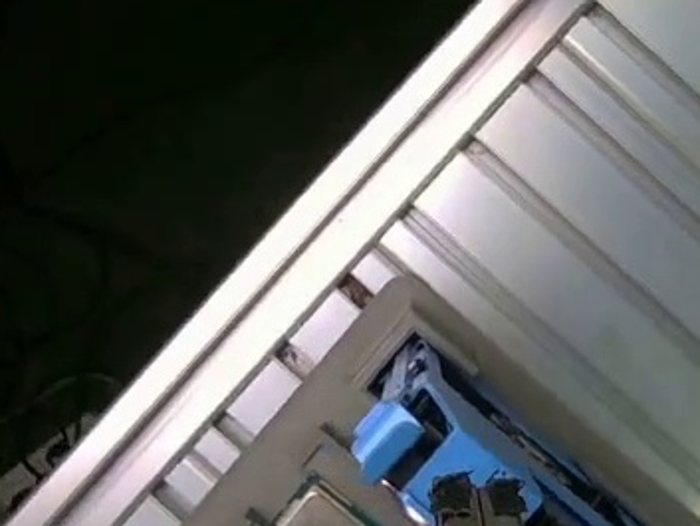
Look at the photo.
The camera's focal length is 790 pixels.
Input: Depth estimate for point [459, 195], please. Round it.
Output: About 34 centimetres
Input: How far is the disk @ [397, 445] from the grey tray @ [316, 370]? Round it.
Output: About 16 centimetres
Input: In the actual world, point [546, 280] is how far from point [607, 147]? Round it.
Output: About 6 centimetres
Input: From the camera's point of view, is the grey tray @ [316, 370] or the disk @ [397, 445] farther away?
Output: The grey tray
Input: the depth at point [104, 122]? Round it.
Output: About 119 centimetres
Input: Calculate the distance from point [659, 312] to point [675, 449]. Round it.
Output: About 6 centimetres
